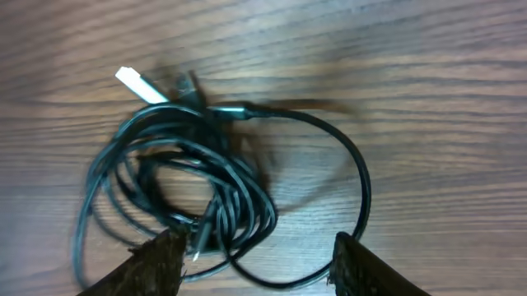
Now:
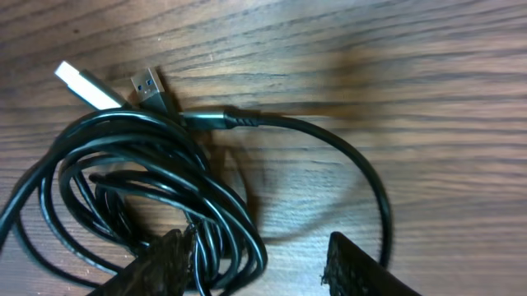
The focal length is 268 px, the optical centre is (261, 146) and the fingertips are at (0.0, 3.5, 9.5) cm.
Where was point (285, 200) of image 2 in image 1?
[289, 177]
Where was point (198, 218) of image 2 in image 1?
[222, 189]
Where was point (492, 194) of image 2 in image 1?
[447, 169]
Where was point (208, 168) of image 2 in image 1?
[231, 149]
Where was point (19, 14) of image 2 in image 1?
[81, 28]
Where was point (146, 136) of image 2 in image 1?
[185, 123]
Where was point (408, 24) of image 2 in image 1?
[383, 42]
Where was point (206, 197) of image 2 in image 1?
[231, 170]
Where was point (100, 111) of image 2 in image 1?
[152, 104]
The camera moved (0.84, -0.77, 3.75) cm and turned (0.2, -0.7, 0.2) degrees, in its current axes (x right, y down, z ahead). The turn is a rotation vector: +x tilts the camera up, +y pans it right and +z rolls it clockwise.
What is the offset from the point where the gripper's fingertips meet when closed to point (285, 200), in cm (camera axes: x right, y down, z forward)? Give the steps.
Same point in image 1: (289, 177)
Lens distortion: small
Corrected for the turn = (289, 177) rotated by (-0.2, 0.7, -0.2) degrees = (292, 178)
Parallax in y = 178 - 200 = -22 px
Pixels from centre = 178 - 146 = 32 px
Depth = (focal length * move down - pixels from centre * move ahead) / parallax = (268 * (-0.77) - 32 * 3.75) / (-22) = (-206.36 - 120) / (-22) = -326.36 / (-22) = 14.8 cm
Right of the camera = (x - centre x) * depth / focal length = (285 - 261) * 14.8 / 268 = 1.3 cm
Down from the camera = (y - centre y) * depth / focal length = (200 - 146) * 14.8 / 268 = 3.0 cm
Offset = (right, down, depth) - fingertips = (1.3, 3.0, 14.8) - (0.0, 3.5, 9.5) = (1.3, -0.5, 5.3) cm
Would closing now pinch that exact spot? no
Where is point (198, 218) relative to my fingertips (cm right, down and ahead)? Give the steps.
Same point in image 1: (222, 189)
Lens distortion: small
Corrected for the turn = (222, 189) rotated by (-0.2, 0.7, -0.2) degrees = (225, 190)
Parallax in y = 190 - 218 = -28 px
Pixels from centre = 190 - 146 = 44 px
Depth = (focal length * move down - pixels from centre * move ahead) / parallax = (268 * (-0.77) - 44 * 3.75) / (-28) = (-206.36 - 165) / (-28) = -371.36 / (-28) = 13.3 cm
Right of the camera = (x - centre x) * depth / focal length = (198 - 261) * 13.3 / 268 = -3.1 cm
Down from the camera = (y - centre y) * depth / focal length = (218 - 146) * 13.3 / 268 = 3.6 cm
Offset = (right, down, depth) - fingertips = (-3.1, 3.6, 13.3) - (0.0, 3.5, 9.5) = (-3.1, 0.1, 3.8) cm
Would closing now pinch that exact spot? no
